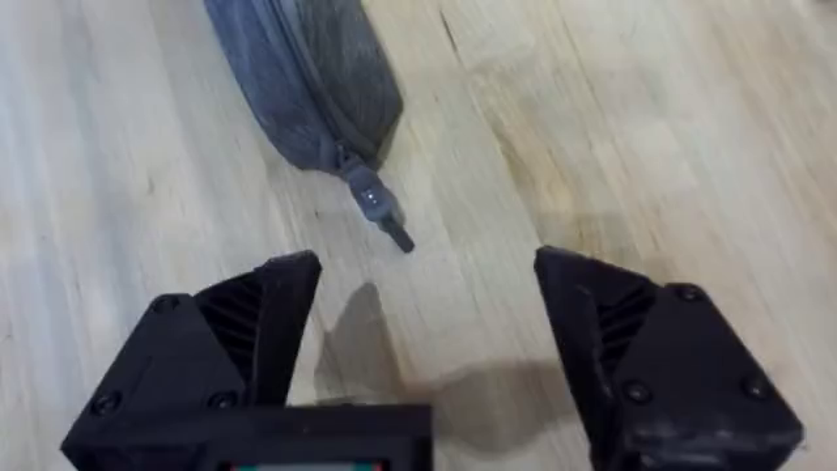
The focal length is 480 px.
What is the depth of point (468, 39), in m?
0.292
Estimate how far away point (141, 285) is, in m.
0.292
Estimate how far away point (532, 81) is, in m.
0.282
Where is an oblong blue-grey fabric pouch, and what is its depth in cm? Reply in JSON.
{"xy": [304, 52], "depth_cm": 21.6}
